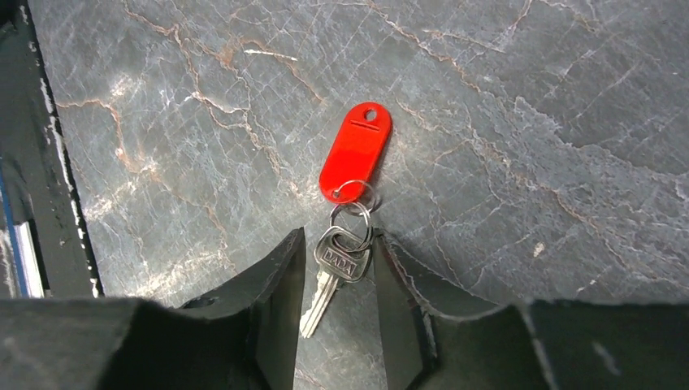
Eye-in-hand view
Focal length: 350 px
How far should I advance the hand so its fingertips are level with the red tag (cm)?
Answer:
3.7
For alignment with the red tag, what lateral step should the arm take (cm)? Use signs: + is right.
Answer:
1.0
